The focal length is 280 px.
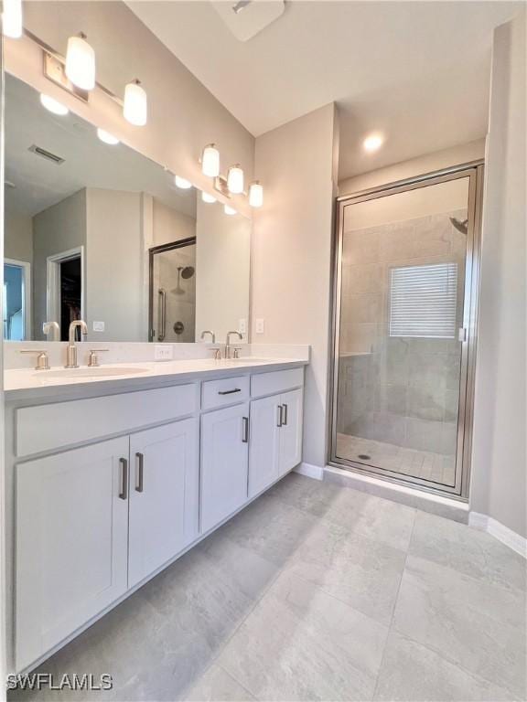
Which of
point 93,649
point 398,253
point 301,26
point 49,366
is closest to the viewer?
point 93,649

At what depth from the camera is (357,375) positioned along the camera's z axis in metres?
2.36

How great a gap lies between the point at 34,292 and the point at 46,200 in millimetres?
407

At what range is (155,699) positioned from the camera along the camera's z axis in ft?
2.59

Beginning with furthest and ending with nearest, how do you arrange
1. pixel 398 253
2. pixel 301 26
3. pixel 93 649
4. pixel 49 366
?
1. pixel 398 253
2. pixel 301 26
3. pixel 49 366
4. pixel 93 649

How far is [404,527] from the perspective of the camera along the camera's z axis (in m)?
1.55

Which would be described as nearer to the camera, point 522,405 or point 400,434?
point 522,405

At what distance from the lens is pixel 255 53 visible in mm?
1631

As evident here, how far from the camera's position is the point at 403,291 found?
226 cm

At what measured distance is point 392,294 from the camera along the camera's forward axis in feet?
7.50

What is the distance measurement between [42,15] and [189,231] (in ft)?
3.26

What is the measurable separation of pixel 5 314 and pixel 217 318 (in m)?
1.17

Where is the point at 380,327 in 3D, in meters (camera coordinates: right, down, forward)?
(0.96, -0.19, 2.35)

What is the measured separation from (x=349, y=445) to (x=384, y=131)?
2.49 m

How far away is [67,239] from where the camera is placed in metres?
1.30

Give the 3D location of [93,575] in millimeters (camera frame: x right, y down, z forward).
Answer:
(-524, 693, 878)

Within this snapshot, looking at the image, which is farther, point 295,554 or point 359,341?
point 359,341

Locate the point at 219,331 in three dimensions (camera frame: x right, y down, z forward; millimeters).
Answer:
(-326, -144, 2090)

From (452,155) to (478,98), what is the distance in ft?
1.71

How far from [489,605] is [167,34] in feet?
10.0

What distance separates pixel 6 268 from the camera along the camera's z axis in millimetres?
1116

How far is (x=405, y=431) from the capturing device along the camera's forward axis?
7.82 ft

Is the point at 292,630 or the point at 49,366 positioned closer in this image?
the point at 292,630
